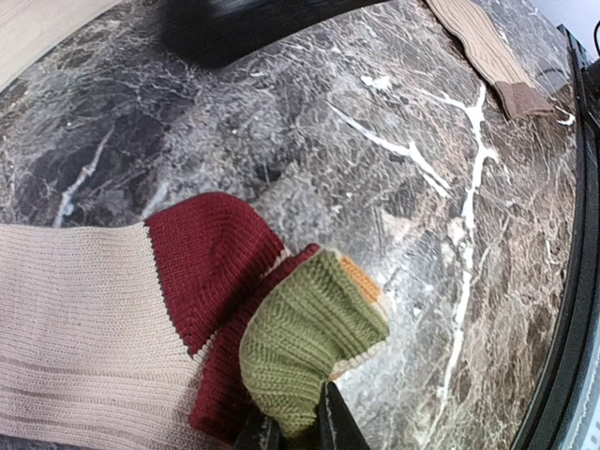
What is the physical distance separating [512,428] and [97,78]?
267mm

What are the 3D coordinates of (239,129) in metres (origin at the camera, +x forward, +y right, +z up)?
(0.127, -0.021, 0.040)

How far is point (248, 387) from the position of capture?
0.072 m

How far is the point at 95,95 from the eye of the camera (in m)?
0.116

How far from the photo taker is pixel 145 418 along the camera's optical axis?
81 millimetres

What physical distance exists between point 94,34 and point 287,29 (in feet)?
0.346

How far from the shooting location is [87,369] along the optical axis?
0.266 feet

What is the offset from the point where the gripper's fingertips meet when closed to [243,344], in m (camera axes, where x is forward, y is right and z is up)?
(-0.018, -0.014, 0.025)

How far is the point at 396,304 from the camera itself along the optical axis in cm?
12.1

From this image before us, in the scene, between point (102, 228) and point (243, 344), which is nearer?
point (243, 344)

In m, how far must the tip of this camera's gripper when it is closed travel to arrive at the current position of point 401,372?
0.046

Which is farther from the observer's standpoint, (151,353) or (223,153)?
(223,153)

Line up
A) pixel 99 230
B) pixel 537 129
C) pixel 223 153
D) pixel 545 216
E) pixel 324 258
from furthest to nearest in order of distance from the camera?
1. pixel 537 129
2. pixel 545 216
3. pixel 223 153
4. pixel 99 230
5. pixel 324 258

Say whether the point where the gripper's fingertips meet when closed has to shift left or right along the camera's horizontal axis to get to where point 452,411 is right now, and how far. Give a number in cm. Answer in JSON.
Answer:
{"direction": "right", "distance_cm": 6.8}

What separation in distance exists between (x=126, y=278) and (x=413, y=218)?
4.58 inches

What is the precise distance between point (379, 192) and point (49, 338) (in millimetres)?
138

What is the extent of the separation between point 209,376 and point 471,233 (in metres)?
0.131

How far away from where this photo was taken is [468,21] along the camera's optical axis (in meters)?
0.205

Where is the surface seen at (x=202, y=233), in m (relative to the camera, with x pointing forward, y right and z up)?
(0.101, -0.029, -0.002)

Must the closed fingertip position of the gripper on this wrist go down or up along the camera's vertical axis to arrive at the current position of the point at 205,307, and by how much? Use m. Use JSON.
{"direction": "up", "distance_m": 0.029}

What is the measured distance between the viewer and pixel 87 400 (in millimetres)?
78

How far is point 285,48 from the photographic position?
14.7 centimetres

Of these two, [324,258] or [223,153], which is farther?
[223,153]

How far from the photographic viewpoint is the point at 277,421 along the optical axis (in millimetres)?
69

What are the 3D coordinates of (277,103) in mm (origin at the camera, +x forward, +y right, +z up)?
(135, -7, 54)

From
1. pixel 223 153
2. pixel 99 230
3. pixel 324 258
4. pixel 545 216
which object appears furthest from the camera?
pixel 545 216
